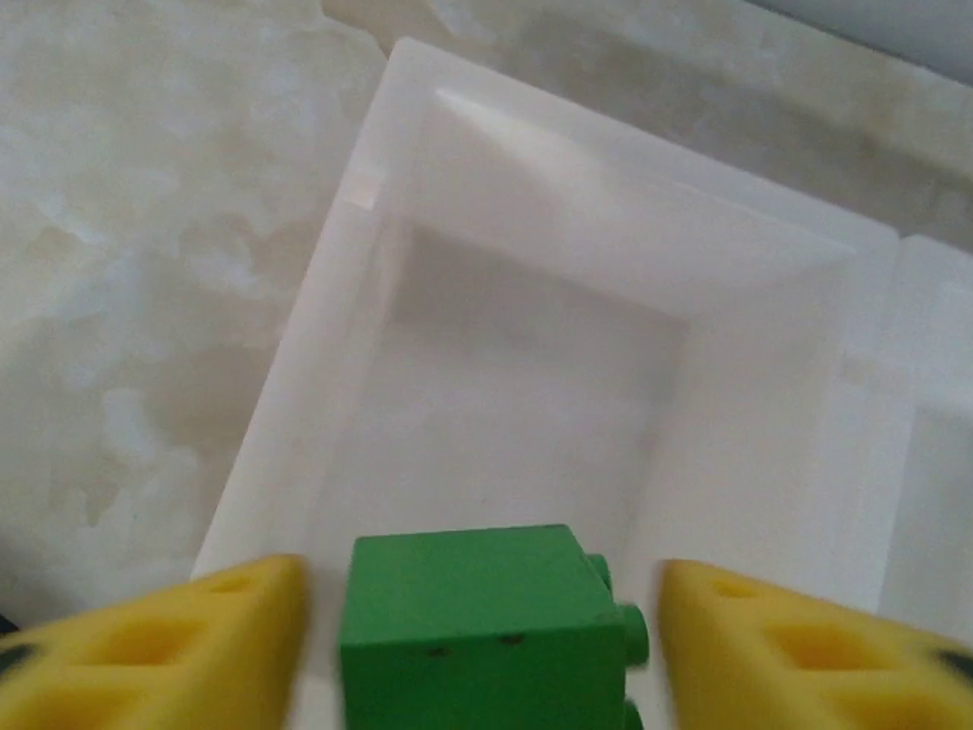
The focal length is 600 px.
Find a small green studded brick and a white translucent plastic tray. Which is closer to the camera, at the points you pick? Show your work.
Small green studded brick: pixel (473, 595), depth ≈ 8.4 cm
White translucent plastic tray: pixel (502, 183), depth ≈ 15.0 cm
Comparison: 8.4 < 15.0
Answer: small green studded brick
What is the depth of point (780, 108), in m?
0.23
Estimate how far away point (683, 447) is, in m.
0.20
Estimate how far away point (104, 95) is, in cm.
19.1
